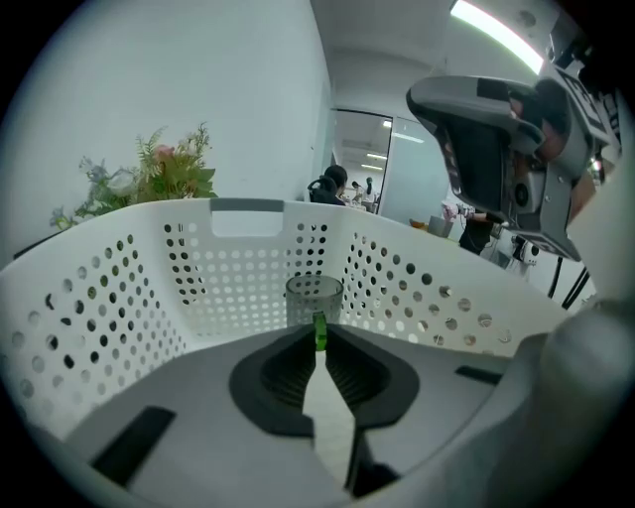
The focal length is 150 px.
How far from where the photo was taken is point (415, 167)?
1744 millimetres

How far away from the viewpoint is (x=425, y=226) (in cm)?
167.4

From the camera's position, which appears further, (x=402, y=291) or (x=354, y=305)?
(x=354, y=305)

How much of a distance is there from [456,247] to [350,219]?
4.47 inches

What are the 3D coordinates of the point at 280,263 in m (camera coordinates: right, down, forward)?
(-0.045, 0.011, 0.173)

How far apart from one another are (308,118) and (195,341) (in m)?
1.40

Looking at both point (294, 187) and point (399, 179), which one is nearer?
point (294, 187)

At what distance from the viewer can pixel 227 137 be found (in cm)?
34.2

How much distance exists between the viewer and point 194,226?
12.5 cm

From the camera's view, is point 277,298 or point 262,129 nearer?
point 277,298

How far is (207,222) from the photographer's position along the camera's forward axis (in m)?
0.13

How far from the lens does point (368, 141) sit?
1968 mm

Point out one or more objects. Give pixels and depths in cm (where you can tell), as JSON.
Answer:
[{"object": "basket wall", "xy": [119, 288]}, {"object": "cup", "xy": [314, 296]}, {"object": "green handle", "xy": [319, 329], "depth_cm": 9.9}]

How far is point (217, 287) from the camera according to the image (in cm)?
15.5

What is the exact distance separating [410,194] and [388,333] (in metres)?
2.42

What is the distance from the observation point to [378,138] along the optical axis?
1885 mm

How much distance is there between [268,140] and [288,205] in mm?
645

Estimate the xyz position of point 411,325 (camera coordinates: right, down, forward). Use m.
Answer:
(0.071, 0.055, 0.097)
